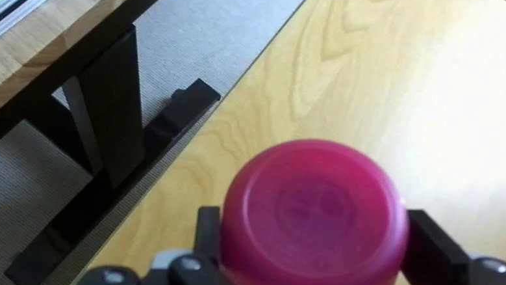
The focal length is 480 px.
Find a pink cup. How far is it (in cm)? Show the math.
Location: (315, 223)
Edge pixels: (224, 206), (399, 266)
Size in pixels = sqrt((399 - 224)^2 + (266 - 206)^2) = 185 px
Physical size: about 5.7 cm
Distance from the camera = focal length * physical size / size in pixels = 480 * 5.7 / 185 = 14.8 cm
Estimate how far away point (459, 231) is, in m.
0.403
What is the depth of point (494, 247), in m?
0.403
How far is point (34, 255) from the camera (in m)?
0.988
